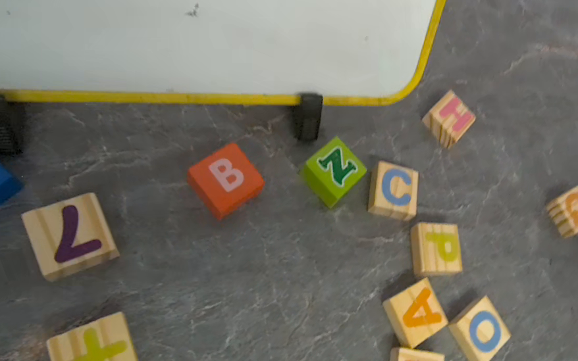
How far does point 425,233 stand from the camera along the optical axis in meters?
0.28

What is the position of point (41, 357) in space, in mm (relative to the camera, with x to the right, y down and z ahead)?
(-106, 75, 234)

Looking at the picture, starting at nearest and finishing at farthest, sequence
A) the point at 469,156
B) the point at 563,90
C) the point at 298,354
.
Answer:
the point at 298,354 < the point at 469,156 < the point at 563,90

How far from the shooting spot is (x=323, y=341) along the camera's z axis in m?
0.26

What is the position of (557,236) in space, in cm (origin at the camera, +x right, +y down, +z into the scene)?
(21.3, 4.2, 31.3)

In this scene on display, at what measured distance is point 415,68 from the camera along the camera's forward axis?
0.925 feet

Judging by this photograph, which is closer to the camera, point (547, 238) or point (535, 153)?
point (547, 238)

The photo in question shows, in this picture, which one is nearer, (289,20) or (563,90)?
(289,20)

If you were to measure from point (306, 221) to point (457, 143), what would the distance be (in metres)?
0.14

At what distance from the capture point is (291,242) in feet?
0.90

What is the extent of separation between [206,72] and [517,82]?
0.26 metres

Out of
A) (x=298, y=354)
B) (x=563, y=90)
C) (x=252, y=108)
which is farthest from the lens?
(x=563, y=90)

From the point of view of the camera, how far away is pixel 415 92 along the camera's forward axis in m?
0.33

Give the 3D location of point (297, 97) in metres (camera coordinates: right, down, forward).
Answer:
(0.008, -0.048, 0.283)

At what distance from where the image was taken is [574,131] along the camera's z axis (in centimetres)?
35.6

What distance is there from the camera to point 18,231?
25.2cm

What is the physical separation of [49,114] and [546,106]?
0.36m

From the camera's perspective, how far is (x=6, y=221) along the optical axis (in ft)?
0.83

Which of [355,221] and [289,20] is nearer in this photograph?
[289,20]

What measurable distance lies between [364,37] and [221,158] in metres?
0.11

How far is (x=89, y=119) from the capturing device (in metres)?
0.28

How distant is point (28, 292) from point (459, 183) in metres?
0.26

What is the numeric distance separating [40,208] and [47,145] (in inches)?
1.26
